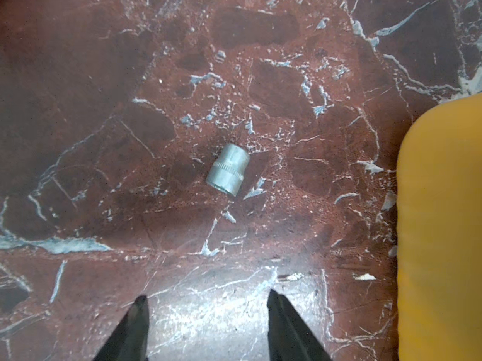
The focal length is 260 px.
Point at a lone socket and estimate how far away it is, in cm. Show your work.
Position in the image: (227, 169)
Edges: (219, 190), (240, 147)
Apparent size = sqrt((240 - 219)^2 + (190 - 147)^2) = 48 px
Physical size: about 2.4 cm
Distance = focal length * physical size / apparent size = 260 * 2.4 / 48 = 13.0 cm
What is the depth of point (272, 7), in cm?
15.4
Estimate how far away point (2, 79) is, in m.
0.131
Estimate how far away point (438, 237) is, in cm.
13.3
